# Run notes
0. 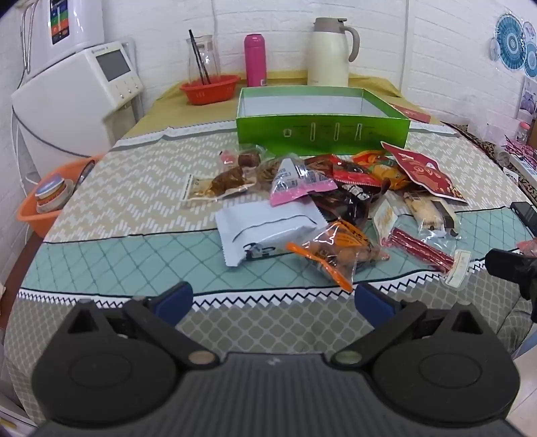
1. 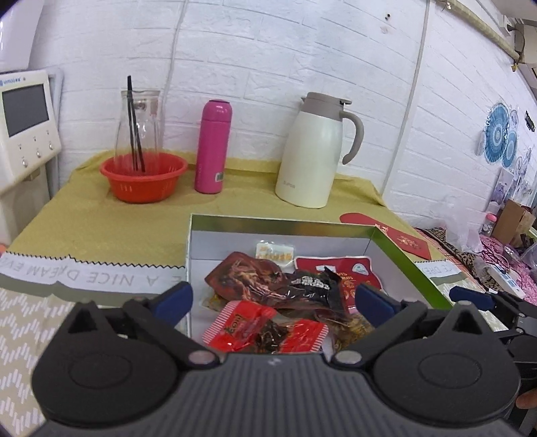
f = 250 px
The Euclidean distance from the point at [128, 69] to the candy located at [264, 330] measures fifty-eight centimetres.
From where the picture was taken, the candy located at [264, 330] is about nineteen centimetres away.
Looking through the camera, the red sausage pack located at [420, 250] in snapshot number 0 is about twenty-two centimetres away.
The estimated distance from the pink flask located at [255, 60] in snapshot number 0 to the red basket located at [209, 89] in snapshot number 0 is seventeen centimetres.
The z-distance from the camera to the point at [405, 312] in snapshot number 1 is eight centimetres.
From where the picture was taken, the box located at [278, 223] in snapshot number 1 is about thirty-two centimetres away.
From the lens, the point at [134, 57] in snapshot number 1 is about forty centimetres away.
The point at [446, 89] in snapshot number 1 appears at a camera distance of sixty-three centimetres.
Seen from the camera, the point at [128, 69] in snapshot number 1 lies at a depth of forty-one centimetres.
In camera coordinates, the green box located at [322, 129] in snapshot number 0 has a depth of thirty-five centimetres.
